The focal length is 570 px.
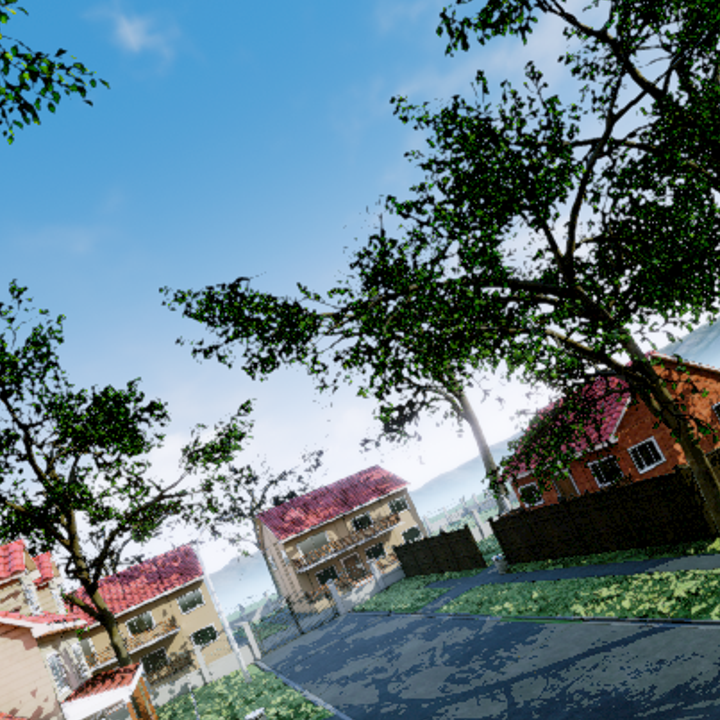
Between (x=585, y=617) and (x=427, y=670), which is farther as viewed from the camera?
(x=427, y=670)

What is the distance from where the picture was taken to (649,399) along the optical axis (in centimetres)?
1458

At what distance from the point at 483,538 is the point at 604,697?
33.7 meters

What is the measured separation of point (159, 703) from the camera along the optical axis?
1294 inches

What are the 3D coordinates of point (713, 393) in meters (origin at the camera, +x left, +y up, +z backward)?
(-20.03, -2.10, -31.72)

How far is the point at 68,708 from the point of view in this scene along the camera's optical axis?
17.0 metres

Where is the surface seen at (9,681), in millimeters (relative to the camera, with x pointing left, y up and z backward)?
(10779, -9988, -16802)

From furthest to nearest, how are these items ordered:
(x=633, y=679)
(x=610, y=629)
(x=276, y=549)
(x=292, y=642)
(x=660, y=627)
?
(x=276, y=549) → (x=292, y=642) → (x=610, y=629) → (x=660, y=627) → (x=633, y=679)

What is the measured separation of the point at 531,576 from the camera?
23.9 m

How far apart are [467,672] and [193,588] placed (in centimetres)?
3496

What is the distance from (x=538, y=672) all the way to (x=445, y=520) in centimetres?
6214

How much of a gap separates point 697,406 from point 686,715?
2570 cm

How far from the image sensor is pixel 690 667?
10672 mm

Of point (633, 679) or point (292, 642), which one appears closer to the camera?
point (633, 679)

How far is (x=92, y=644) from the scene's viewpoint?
41.5 m

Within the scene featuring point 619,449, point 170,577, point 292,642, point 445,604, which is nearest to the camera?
point 445,604

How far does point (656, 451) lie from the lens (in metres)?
28.9

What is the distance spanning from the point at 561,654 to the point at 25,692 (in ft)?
52.9

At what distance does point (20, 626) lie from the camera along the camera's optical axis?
17466 millimetres

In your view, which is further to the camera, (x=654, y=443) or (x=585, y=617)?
(x=654, y=443)

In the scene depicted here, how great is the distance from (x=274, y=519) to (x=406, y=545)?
1740cm

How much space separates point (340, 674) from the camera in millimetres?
22297

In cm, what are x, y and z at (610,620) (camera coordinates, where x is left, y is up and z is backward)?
(-708, -741, -1511)
